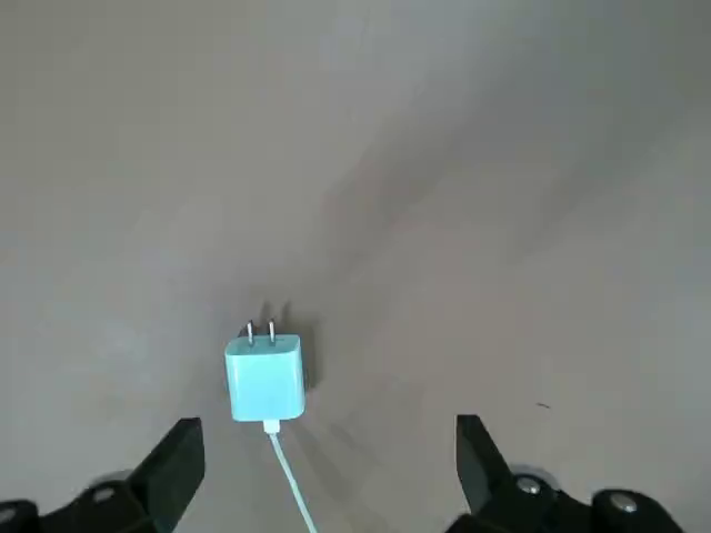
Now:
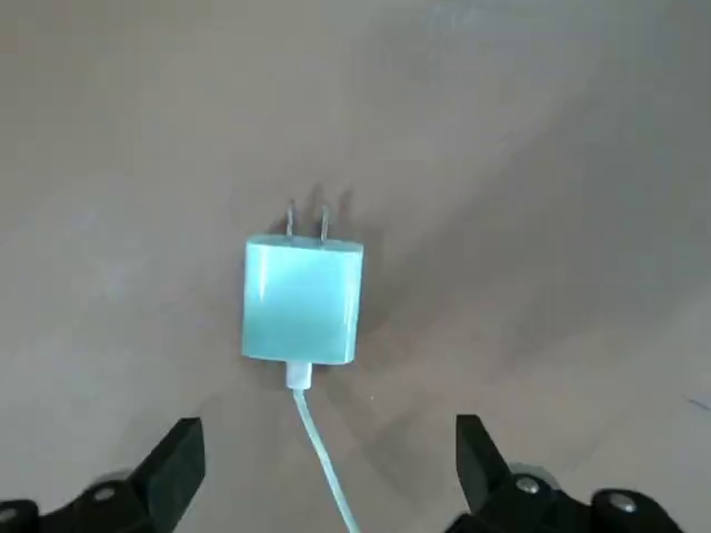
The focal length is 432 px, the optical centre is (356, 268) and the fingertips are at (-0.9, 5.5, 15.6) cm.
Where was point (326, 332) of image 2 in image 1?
[283, 401]
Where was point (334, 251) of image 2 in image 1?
[279, 353]
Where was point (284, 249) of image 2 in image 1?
[249, 356]
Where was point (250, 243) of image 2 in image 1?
[227, 354]
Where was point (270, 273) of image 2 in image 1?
[242, 371]
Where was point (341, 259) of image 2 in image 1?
[284, 357]
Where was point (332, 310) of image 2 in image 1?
[285, 387]
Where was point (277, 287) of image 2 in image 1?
[248, 378]
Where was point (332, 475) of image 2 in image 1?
[297, 493]
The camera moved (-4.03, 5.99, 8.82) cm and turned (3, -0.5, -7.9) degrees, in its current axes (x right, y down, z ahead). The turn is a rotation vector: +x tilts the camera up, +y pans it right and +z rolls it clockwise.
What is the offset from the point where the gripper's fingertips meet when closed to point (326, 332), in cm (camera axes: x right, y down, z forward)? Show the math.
Same point in image 1: (283, 401)
Lens distortion: small
Without the rotation = (283, 401) rotated by (-3, 0.5, 7.9) degrees = (266, 415)
Parallax in y = 415 - 332 = 83 px
Pixels from centre = 415 - 268 = 147 px
Depth = (focal length · move down - pixels from centre · move ahead) / parallax = (432 · 5.99 - 147 · 8.82) / 83 = (2587.68 - 1296.54) / 83 = 1291.14 / 83 = 15.6 cm
Right of the camera = (x - centre x) · depth / focal length = (326 - 356) · 15.6 / 432 = -1.1 cm
Down from the camera = (y - centre y) · depth / focal length = (332 - 268) · 15.6 / 432 = 2.3 cm
Offset = (right, down, depth) - fingertips = (-1.1, 2.3, 15.6) - (-0.9, 5.5, 15.6) = (-0.2, -3.2, 0.0) cm
If I closed now, would that point be between the fingertips? no
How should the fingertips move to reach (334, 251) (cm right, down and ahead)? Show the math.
Same point in image 1: (279, 353)
Lens distortion: small
Without the rotation = (279, 353) rotated by (-3, 0.5, 7.9) degrees = (269, 365)
Parallax in y = 365 - 251 = 114 px
Pixels from centre = 365 - 268 = 97 px
Depth = (focal length · move down - pixels from centre · move ahead) / parallax = (432 · 5.99 - 97 · 8.82) / 114 = (2587.68 - 855.54) / 114 = 1732.14 / 114 = 15.2 cm
Right of the camera = (x - centre x) · depth / focal length = (334 - 356) · 15.2 / 432 = -0.8 cm
Down from the camera = (y - centre y) · depth / focal length = (251 - 268) · 15.2 / 432 = -0.6 cm
Offset = (right, down, depth) - fingertips = (-0.8, -0.6, 15.2) - (-0.9, 5.5, 15.6) = (0.1, -6.1, -0.4) cm
If I closed now, would that point be between the fingertips? no
